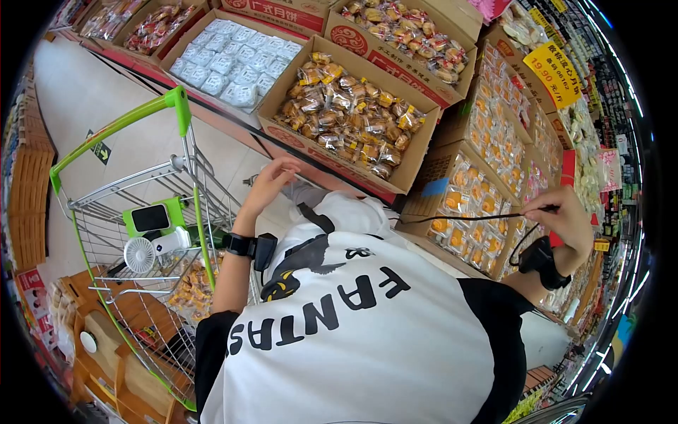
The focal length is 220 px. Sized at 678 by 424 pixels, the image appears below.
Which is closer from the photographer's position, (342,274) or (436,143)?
(342,274)

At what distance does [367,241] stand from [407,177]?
0.291 m

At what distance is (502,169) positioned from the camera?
551 millimetres

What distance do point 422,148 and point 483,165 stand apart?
229 mm

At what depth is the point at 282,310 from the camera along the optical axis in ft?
0.678

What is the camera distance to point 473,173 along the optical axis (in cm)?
52.9

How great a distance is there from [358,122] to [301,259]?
0.404 m

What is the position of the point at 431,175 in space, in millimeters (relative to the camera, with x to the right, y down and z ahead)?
(293, -74, 566)

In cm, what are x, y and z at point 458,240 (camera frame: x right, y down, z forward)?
(34.4, 10.3, 49.5)

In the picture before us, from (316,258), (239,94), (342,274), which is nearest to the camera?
(342,274)

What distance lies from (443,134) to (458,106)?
0.117 meters

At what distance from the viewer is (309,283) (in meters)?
0.231

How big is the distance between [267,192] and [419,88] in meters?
0.449

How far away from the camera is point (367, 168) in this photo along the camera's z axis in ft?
2.002

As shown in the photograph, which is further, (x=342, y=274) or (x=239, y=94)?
(x=239, y=94)

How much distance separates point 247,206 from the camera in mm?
361

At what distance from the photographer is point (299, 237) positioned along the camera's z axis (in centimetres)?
38.1

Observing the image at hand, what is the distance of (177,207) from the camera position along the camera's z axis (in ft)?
1.614

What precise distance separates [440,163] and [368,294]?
0.503 metres

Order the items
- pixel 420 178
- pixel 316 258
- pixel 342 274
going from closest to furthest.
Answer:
pixel 342 274
pixel 316 258
pixel 420 178

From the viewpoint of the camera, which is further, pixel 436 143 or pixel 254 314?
pixel 436 143

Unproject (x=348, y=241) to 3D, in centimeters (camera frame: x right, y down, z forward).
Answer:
(2.7, 5.3, 28.6)

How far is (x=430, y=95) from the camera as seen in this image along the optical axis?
1.542 ft
